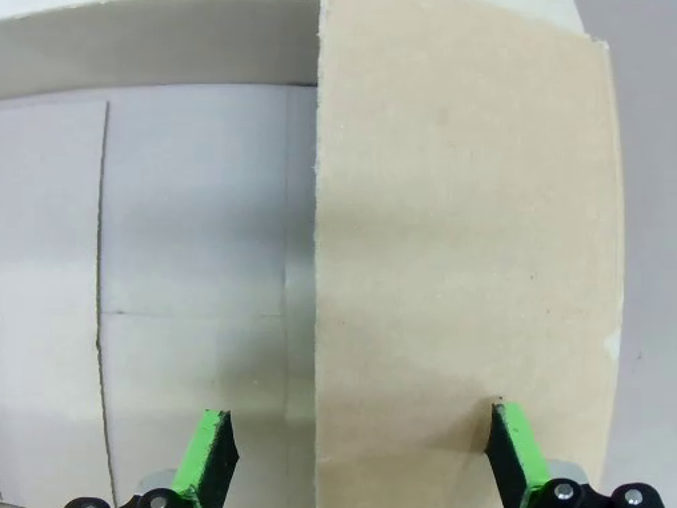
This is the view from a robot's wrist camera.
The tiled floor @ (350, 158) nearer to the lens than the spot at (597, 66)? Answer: I can't spot any tiled floor.
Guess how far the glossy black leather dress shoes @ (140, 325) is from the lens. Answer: The camera can't see the glossy black leather dress shoes from here.
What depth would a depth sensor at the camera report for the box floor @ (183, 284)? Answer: 9.5 inches
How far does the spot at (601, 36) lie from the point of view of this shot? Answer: 11.0 inches
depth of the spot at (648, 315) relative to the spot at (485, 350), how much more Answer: 5.7 inches
